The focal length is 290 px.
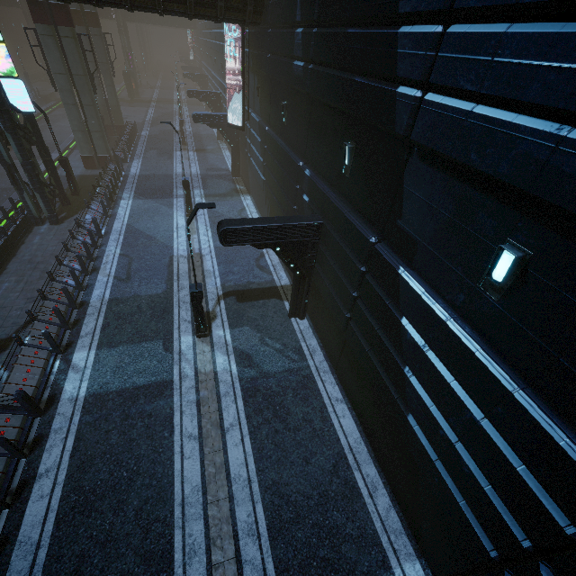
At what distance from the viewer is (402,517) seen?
25.9 feet

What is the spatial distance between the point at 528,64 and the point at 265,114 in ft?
50.3

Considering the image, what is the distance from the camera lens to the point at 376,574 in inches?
274

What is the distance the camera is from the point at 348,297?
8992mm

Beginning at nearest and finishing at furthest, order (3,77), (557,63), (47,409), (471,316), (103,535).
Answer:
(557,63), (471,316), (103,535), (47,409), (3,77)

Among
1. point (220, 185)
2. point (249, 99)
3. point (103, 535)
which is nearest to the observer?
point (103, 535)

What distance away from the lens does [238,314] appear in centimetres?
1312

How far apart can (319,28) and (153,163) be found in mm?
22698

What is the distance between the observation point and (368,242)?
7582mm

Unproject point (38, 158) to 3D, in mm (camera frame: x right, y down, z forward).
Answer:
(-24241, -12535, 27953)

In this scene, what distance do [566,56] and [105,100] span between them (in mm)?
38186

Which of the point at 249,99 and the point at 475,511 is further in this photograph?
the point at 249,99

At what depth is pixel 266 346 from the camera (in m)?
11.9

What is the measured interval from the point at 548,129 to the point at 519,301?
7.57 feet

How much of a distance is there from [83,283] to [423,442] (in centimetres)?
1509

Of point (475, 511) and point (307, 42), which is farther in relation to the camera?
point (307, 42)

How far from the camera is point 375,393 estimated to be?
8531mm

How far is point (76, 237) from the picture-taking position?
15203 millimetres

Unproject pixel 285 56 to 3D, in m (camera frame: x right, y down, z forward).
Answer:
(-0.10, -9.91, 12.31)

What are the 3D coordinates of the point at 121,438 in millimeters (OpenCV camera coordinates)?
(-5059, 4568, 8727)

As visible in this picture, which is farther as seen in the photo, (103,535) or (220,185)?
(220,185)

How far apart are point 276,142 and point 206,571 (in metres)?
15.8

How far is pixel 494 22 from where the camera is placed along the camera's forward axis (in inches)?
165
